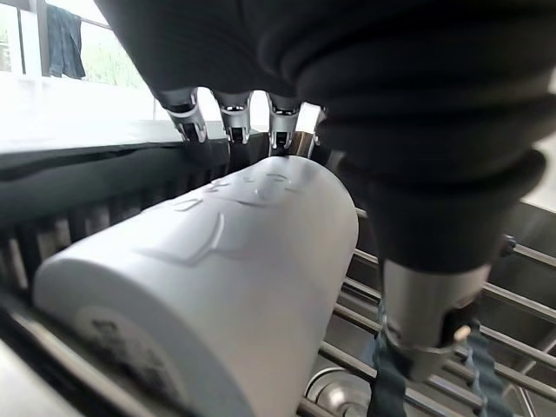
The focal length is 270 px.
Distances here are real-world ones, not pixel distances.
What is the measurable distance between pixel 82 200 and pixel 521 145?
0.130m

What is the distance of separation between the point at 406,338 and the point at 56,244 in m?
0.123

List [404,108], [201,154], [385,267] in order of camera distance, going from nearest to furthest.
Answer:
[404,108] → [385,267] → [201,154]

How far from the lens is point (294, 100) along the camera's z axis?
11.9cm

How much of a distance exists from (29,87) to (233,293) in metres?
0.184

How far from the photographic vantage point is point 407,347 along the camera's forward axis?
3.07 inches

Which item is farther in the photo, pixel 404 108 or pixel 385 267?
pixel 385 267

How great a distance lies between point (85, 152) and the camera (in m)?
0.099

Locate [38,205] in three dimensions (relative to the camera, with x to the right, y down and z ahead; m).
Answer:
(-0.081, -0.006, 0.090)

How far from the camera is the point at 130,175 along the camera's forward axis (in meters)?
0.119

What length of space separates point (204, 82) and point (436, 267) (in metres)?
0.078

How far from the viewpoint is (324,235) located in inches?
4.00

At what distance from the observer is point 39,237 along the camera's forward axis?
9.3 cm

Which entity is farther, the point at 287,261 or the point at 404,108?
the point at 287,261

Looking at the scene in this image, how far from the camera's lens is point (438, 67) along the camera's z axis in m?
0.045

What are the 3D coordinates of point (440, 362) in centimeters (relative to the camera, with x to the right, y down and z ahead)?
(4.5, 4.0, 7.8)

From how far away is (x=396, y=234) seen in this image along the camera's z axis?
0.062m
